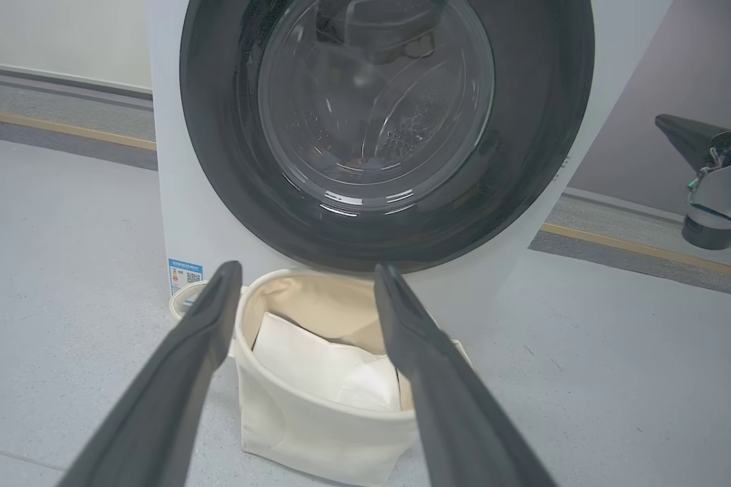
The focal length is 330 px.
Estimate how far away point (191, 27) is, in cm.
37.5
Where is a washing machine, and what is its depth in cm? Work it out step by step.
Pixel: (378, 126)
Opposite edges: (158, 168), (576, 168)
Span in the image = 576 - 158 = 418 px
True span ≈ 61.7 cm
Distance = focal length · true span / span in the image = 330 · 61.7 / 418 = 48.7 cm
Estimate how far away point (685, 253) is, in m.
1.106
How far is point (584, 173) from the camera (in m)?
1.331
